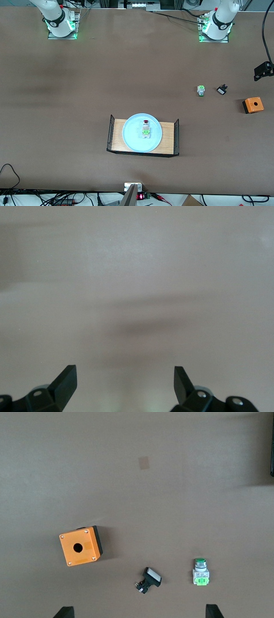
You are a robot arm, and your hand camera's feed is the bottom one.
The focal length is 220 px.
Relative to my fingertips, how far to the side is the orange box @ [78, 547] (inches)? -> Left by 6.6 inches.
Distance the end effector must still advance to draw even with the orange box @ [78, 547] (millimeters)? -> 351 millimeters.
